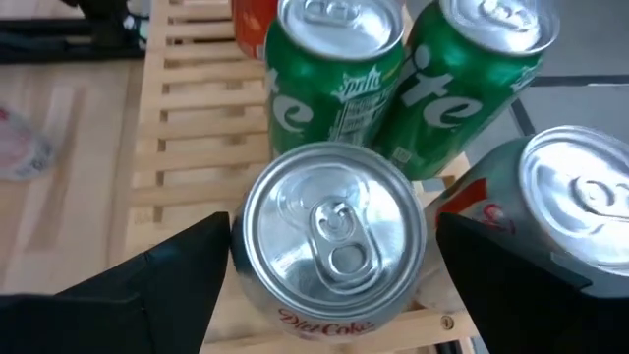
Operator: To end up at the red can at (248, 25), should the Diet Coke can at (25, 147) be nudged left or right?
Robot: right
Operator: To bring the red can at (248, 25) to the silver canned beverage at (544, 190), should the robot move it toward the left or the right side of the image?
Robot: right
Operator: Which is it for the silver canned beverage at (544, 190) to reach the Diet Coke can at (25, 147): farther from the camera, or closer to it?
Robot: farther
Operator: compared to the red can at (248, 25), is the silver canned beverage at (544, 190) farther from or closer to the camera?
Robot: closer
Operator: In this photo, would you say the red can at (248, 25) is down or up from the silver canned beverage at (544, 190)?
Robot: up
